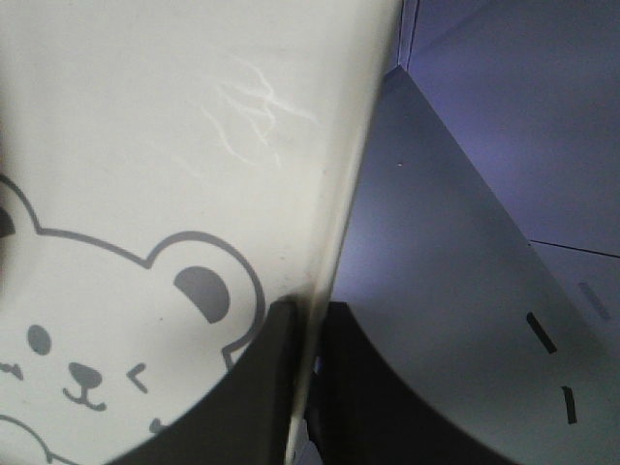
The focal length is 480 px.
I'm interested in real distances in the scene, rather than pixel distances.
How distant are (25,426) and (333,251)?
0.424 ft

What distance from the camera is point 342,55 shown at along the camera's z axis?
0.104 meters

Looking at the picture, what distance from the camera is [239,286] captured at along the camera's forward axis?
0.129 m

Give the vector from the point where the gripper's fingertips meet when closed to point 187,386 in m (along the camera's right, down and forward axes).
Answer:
(-0.036, 0.021, 0.022)

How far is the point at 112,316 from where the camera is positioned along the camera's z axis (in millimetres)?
143

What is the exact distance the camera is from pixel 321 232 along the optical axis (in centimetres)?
11.9

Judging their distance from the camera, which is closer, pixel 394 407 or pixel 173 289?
pixel 394 407

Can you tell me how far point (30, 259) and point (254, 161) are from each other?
0.259 feet

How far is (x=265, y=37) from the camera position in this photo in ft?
0.346

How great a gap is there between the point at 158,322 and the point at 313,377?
53 millimetres

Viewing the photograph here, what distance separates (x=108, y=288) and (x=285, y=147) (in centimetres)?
7.0

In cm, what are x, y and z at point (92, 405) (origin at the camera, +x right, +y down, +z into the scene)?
(-6.9, 6.1, 15.4)

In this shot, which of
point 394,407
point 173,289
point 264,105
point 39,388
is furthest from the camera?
point 39,388

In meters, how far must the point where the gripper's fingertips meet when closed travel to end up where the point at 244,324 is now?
0.021

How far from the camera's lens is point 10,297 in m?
0.150

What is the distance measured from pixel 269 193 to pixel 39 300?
0.084m

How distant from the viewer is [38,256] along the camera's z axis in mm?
144

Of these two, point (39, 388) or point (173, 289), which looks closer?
point (173, 289)

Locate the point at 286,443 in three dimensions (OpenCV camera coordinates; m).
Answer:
(-0.003, 0.029, 0.061)

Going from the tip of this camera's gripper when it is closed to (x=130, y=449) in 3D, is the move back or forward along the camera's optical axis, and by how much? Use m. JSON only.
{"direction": "forward", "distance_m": 0.034}

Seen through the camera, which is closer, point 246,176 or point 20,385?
point 246,176

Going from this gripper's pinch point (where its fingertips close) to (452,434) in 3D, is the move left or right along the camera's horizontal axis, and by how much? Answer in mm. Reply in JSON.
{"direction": "right", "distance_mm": 19}

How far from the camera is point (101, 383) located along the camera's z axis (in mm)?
150

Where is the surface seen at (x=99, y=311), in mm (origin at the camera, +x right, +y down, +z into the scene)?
(-63, 29, 144)

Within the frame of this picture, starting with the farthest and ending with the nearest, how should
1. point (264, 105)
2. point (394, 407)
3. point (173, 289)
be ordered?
1. point (173, 289)
2. point (264, 105)
3. point (394, 407)

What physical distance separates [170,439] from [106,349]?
9.7 cm

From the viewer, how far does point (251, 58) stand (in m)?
0.110
